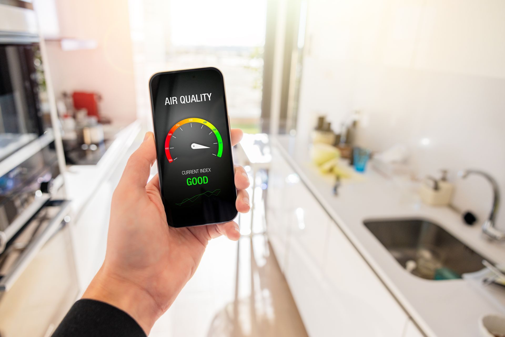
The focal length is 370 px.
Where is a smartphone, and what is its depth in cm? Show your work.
Position in the image: (193, 146)
Edge pixels: (183, 70), (202, 223)
Apparent size = √((202 - 183)² + (223 - 70)²) = 154 px
Actual size ≈ 14.5 cm
Distance = focal length · actual size / apparent size = 370 · 14.5 / 154 = 34.8 cm
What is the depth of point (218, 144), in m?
0.357
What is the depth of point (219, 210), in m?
0.369
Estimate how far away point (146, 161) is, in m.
0.356
